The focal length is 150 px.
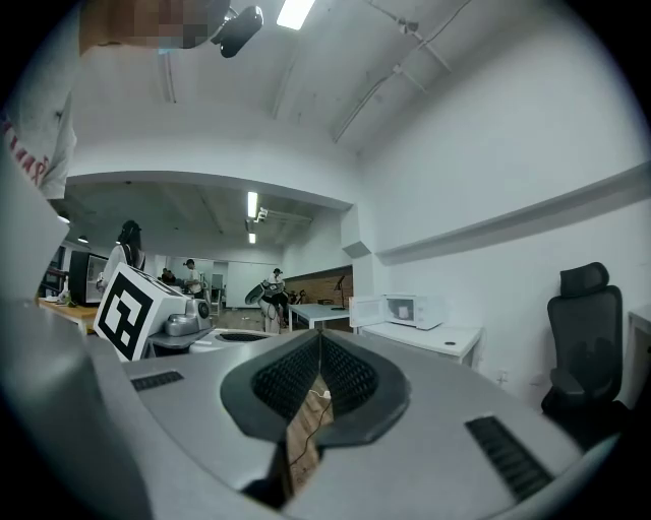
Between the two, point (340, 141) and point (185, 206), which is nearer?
point (340, 141)

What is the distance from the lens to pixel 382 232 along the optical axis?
1.689 m

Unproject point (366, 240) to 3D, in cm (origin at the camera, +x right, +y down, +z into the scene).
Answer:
(50.8, -16.9, 179.3)

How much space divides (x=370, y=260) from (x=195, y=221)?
21.796ft

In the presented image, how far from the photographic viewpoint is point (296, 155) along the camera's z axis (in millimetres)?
1709

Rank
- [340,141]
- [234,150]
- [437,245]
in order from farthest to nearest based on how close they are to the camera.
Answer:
[340,141]
[234,150]
[437,245]

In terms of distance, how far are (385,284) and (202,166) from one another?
241.3 cm

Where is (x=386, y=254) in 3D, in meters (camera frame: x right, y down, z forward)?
(0.763, 0.002, 1.816)

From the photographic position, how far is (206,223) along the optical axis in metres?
5.240

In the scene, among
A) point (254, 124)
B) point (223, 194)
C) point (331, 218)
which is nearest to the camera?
point (254, 124)

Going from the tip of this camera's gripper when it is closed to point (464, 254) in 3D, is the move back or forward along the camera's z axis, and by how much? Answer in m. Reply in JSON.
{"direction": "forward", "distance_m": 0.893}

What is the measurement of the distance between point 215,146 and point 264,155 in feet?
1.920

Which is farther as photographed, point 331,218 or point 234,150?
point 331,218

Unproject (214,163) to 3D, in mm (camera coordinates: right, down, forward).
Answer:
(-1145, -952, 1255)

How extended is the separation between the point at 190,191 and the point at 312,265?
13.098 feet

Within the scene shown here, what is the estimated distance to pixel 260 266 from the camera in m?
6.209

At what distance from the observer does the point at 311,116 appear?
176.4 cm

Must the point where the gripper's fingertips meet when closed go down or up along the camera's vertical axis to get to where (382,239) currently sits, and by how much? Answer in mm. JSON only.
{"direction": "up", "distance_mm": 226}

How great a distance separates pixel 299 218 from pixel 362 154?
2296 mm

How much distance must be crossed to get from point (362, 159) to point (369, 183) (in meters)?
0.526

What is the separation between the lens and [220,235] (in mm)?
5772

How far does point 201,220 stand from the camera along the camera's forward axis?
4.962 metres

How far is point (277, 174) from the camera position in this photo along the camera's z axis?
154.8 centimetres

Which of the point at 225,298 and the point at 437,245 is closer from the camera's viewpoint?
the point at 437,245

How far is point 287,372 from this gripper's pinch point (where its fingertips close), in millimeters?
39

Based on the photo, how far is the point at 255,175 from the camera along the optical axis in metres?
1.437

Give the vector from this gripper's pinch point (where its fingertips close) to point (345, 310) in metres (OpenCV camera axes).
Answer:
(0.326, 0.796, 2.122)
